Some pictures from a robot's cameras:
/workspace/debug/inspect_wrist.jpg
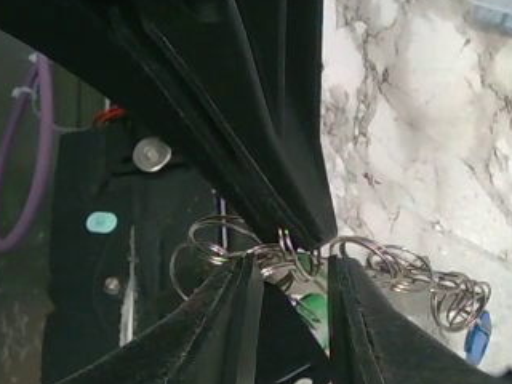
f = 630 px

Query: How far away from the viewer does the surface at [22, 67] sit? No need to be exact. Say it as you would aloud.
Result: Five hundred fifty-three millimetres.
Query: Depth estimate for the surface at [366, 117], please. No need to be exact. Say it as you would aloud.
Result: Four hundred fifty-four millimetres.
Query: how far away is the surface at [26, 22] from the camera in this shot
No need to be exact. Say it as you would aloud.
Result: One hundred twenty-four millimetres.
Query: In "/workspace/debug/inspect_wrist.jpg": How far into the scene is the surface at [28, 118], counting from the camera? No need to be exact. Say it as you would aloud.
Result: Five hundred twenty-four millimetres.
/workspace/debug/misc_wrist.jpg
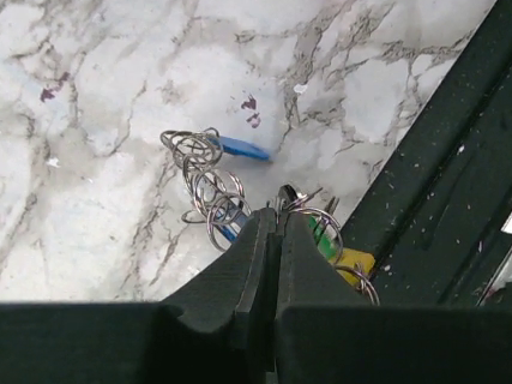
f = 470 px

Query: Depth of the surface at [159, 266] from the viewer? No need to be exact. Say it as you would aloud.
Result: Three hundred millimetres.
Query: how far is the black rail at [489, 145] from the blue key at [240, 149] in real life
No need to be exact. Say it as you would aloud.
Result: One hundred fifty-seven millimetres.
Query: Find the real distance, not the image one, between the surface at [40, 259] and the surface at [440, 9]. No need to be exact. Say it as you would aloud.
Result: Three hundred three millimetres.
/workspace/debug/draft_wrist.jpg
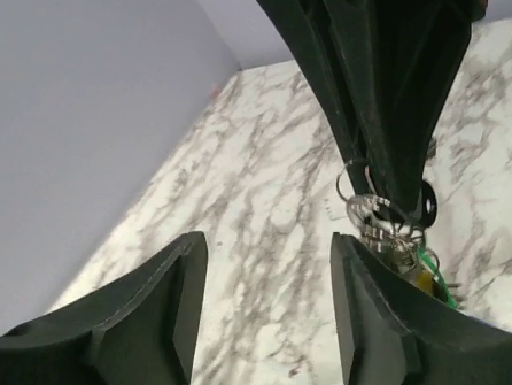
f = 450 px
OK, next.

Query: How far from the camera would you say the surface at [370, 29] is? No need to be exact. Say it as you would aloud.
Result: One hundred forty-two millimetres.
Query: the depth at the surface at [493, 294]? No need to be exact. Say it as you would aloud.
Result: Three hundred eighty-nine millimetres.
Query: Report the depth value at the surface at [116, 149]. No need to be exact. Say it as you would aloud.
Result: Eight hundred sixty-one millimetres.
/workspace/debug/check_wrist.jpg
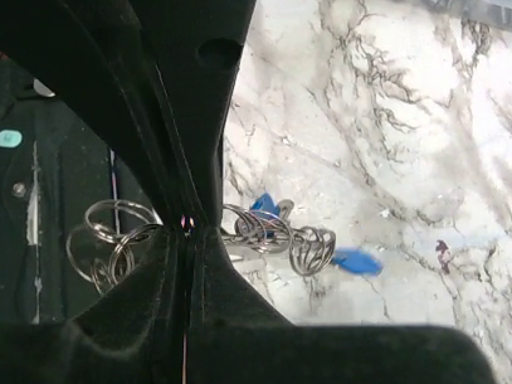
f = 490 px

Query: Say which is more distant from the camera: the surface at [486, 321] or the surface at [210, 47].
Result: The surface at [486, 321].
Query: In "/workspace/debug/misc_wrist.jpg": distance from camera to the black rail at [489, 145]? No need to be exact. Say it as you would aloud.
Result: Two hundred eighty-two millimetres.
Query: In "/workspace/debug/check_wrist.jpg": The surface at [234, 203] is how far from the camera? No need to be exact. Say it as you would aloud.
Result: Three hundred eighty-eight millimetres.
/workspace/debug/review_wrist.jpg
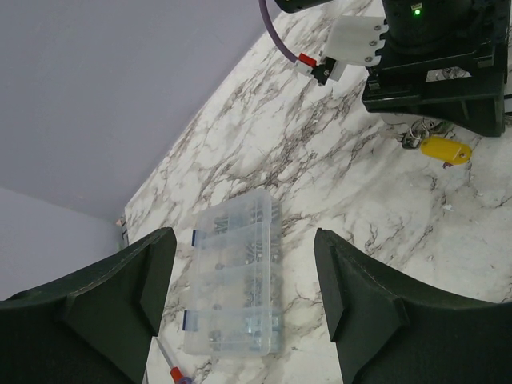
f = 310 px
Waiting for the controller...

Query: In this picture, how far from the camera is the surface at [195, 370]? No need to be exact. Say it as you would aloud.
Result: Four hundred thirty-three millimetres.
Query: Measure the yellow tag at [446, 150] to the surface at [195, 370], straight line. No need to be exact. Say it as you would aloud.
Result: Four hundred nineteen millimetres.
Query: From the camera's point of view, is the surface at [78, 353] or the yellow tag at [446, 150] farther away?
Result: The yellow tag at [446, 150].
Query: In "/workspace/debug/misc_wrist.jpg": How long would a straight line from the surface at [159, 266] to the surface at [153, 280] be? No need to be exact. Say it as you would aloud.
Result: Nine millimetres.
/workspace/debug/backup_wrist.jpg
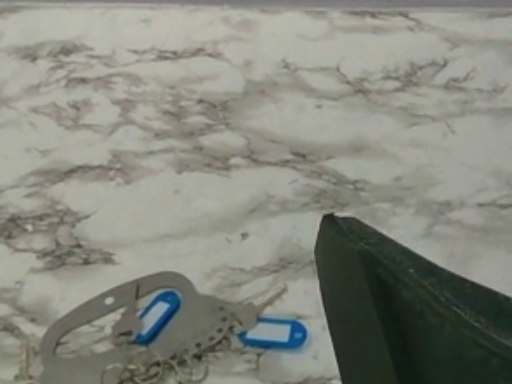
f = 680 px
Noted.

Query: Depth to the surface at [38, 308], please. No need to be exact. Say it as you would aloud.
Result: Five hundred seventeen millimetres.
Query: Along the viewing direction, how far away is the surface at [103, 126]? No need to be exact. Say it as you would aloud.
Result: Six hundred thirty-five millimetres.
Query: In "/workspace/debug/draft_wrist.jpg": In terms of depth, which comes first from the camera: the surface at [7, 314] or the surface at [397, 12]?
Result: The surface at [397, 12].
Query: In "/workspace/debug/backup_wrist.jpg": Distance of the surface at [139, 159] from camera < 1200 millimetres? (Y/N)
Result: Y.
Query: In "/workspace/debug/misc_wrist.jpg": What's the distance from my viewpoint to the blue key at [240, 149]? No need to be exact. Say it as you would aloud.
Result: Two hundred ninety-six millimetres.
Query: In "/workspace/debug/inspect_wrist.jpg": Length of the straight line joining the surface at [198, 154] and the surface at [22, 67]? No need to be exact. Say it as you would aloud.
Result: Four hundred fifty-three millimetres.
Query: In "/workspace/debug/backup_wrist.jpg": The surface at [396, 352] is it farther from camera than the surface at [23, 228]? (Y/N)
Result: N.
